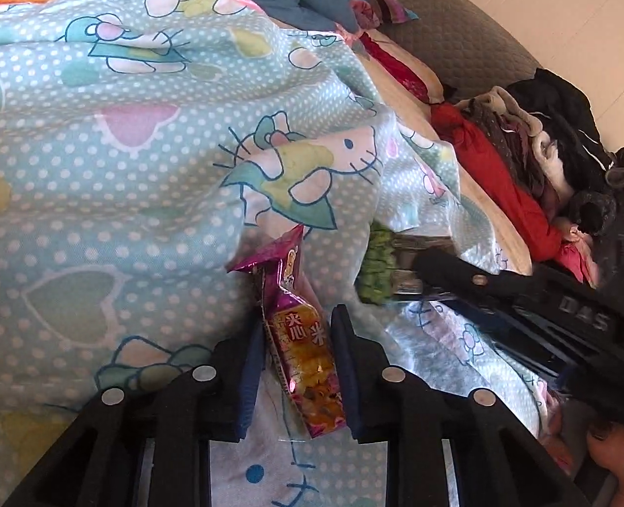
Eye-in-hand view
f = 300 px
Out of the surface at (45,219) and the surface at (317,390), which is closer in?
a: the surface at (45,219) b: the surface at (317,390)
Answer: a
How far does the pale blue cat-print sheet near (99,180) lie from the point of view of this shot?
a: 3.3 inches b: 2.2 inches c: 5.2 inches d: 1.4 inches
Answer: a
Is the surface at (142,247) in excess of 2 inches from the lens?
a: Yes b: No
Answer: a
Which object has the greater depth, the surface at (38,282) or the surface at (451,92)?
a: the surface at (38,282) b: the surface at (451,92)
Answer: b
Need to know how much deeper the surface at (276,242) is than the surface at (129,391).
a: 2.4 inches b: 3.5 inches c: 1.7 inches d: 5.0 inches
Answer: c
